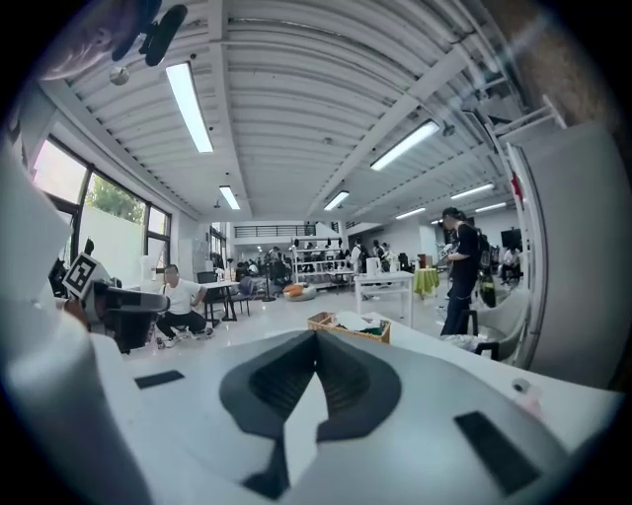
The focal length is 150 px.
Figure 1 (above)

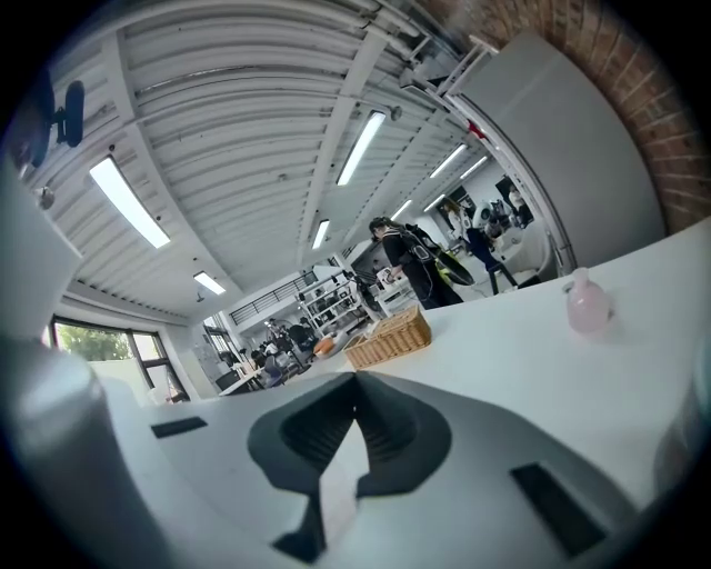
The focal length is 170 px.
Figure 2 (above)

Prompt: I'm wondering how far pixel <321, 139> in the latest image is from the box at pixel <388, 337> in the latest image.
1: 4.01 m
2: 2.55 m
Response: 2

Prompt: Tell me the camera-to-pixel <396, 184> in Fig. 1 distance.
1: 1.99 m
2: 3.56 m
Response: 2

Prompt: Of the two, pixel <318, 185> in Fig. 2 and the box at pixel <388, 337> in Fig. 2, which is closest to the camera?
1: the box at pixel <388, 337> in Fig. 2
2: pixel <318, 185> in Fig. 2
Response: 1

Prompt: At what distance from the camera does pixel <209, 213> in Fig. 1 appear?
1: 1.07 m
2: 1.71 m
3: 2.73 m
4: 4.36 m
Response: 4

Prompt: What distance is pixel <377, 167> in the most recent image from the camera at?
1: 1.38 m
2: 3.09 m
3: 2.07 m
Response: 2

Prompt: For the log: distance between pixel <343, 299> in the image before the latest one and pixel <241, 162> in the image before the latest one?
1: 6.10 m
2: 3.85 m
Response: 2

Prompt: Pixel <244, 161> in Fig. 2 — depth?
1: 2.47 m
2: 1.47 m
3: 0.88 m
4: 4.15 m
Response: 2

